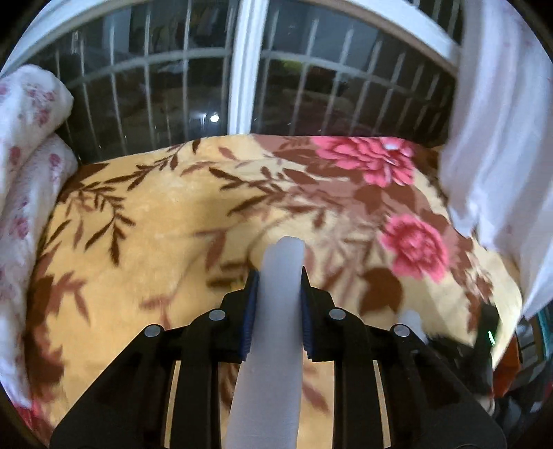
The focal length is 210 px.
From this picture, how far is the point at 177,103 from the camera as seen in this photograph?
47.8cm

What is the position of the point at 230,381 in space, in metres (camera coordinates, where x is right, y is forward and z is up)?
(-0.053, 0.186, -0.175)

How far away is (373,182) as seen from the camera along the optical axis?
1.564 feet

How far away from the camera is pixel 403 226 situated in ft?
1.31

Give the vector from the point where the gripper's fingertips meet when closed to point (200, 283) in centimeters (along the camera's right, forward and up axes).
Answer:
(-9.8, 12.3, -4.1)

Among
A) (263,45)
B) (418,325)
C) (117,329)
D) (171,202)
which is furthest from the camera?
(263,45)

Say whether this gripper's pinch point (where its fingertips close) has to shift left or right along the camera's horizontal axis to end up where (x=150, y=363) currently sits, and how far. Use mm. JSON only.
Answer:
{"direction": "left", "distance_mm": 41}

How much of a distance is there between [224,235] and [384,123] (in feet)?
2.39

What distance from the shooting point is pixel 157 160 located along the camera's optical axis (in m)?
0.40

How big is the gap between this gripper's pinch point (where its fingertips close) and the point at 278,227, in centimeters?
21.3

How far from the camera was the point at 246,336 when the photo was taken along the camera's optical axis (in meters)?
0.07

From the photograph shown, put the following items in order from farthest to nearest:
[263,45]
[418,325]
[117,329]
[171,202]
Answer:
[263,45], [171,202], [418,325], [117,329]

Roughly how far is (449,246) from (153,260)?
1.975ft

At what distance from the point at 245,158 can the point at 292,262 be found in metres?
0.38

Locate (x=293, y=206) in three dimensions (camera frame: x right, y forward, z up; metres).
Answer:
(0.027, 0.378, 0.032)

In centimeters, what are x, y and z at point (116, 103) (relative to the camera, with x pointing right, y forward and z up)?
(-46.2, 40.2, 34.7)

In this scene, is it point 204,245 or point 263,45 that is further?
point 263,45

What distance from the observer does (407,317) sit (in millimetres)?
271

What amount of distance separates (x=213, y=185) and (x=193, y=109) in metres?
0.31

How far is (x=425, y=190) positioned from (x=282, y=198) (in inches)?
17.54

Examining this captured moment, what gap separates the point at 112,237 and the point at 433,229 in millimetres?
658

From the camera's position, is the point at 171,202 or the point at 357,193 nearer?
the point at 171,202

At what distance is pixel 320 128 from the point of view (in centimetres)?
65.4

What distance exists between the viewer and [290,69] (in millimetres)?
481

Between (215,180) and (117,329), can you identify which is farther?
(215,180)

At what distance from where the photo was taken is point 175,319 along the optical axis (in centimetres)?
21.5

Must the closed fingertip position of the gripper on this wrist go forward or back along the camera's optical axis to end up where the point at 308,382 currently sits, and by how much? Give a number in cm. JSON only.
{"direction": "forward", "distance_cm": 6.6}
